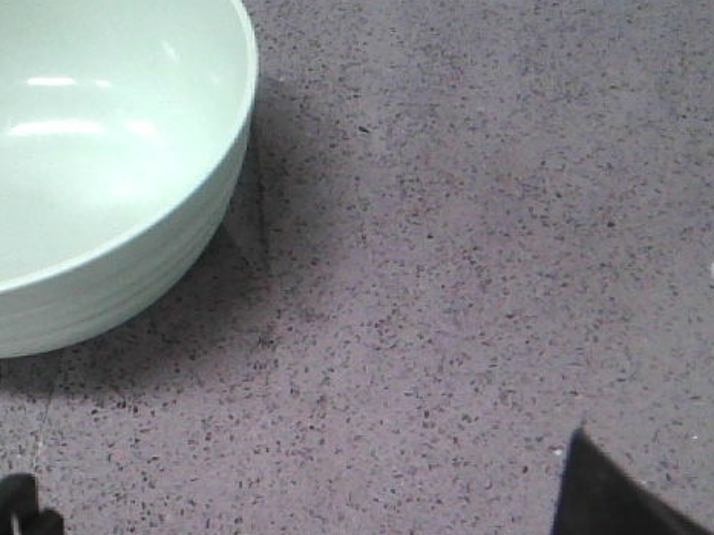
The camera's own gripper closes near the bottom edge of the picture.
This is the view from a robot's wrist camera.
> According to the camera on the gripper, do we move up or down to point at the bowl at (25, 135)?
Up.
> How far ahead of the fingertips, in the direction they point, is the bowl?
0.261 metres.
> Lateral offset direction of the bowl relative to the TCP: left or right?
Left.
